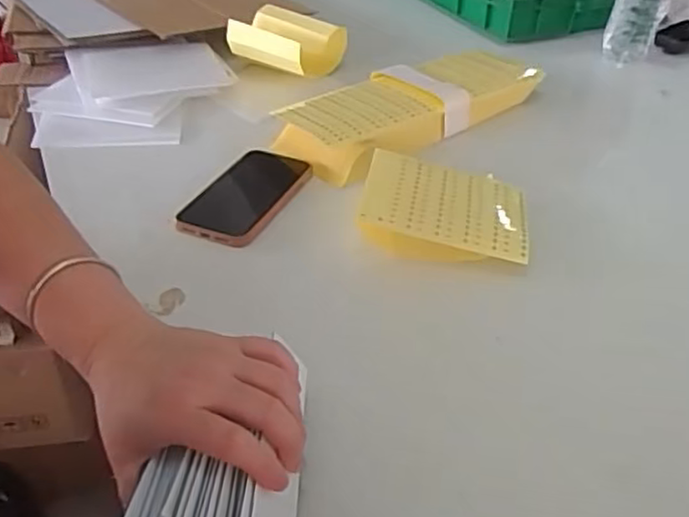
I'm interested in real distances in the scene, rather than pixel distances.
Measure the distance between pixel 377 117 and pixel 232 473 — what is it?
18.03 inches

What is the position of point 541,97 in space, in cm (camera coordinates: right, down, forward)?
(25.2, -20.6, 85.6)

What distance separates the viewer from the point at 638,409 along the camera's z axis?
1.553ft

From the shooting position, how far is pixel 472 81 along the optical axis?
0.81 metres

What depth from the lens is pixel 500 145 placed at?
76.0 centimetres

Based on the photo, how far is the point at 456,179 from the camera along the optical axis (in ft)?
2.08

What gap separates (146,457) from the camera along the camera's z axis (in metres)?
0.37

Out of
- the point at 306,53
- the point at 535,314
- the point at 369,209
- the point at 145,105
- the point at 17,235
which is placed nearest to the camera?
the point at 17,235

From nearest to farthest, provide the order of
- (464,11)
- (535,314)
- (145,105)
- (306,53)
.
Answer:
(535,314) < (145,105) < (306,53) < (464,11)

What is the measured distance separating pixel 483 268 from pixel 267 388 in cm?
25.9

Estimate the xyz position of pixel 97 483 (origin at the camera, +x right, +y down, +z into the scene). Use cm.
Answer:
(-40.2, 36.5, 107.4)

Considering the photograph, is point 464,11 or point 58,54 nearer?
point 58,54

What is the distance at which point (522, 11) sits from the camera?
3.229 ft

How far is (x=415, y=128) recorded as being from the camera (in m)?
0.72

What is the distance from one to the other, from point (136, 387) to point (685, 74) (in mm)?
882

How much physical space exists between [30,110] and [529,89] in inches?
23.72

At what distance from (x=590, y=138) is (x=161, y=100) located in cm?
51.3

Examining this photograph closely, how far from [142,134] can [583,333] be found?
0.51 metres

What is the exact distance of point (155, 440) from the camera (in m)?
0.36

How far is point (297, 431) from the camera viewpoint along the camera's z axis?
377 mm

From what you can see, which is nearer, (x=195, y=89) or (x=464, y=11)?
(x=195, y=89)

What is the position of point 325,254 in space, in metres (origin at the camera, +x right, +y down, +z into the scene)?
(-0.016, -0.003, 0.580)
